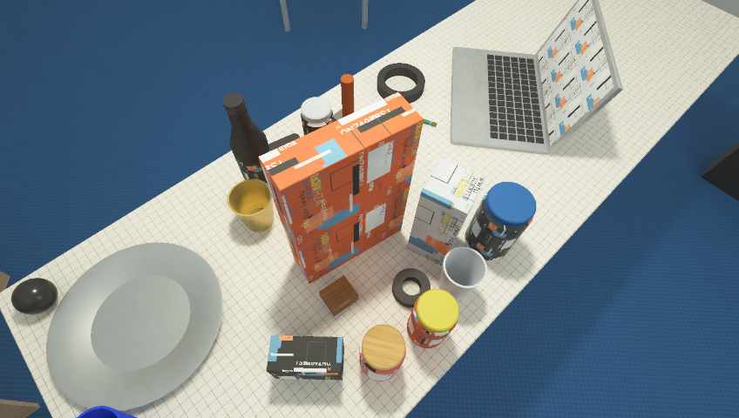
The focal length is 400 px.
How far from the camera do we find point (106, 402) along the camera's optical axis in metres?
0.567

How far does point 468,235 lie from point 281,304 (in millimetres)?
341

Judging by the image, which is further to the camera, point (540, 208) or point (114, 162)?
point (114, 162)

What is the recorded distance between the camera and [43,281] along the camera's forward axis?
624mm

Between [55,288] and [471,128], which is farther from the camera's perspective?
[471,128]

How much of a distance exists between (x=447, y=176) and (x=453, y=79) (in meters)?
0.443

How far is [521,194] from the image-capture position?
611 millimetres

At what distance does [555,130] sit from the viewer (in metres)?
0.811

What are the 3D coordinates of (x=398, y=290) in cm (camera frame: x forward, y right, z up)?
(65.7, 4.8, -13.5)

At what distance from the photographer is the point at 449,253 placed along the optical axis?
61.0 centimetres

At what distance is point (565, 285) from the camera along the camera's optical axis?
1.334 meters

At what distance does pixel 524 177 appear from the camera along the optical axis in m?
0.801

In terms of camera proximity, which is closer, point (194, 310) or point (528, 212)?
point (528, 212)

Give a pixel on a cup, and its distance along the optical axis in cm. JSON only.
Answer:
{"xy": [462, 272], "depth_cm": 66.9}

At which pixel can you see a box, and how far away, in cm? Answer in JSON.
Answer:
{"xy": [443, 210], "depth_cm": 55.9}

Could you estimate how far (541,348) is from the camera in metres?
1.228

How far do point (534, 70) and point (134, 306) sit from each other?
37.77 inches

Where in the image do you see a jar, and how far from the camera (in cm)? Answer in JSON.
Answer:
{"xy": [432, 318], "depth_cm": 53.9}

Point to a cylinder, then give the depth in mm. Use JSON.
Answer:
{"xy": [347, 94], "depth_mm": 621}

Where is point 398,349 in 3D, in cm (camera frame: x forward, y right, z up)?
(52.8, 3.9, -18.7)

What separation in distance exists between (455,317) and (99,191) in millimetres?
1467
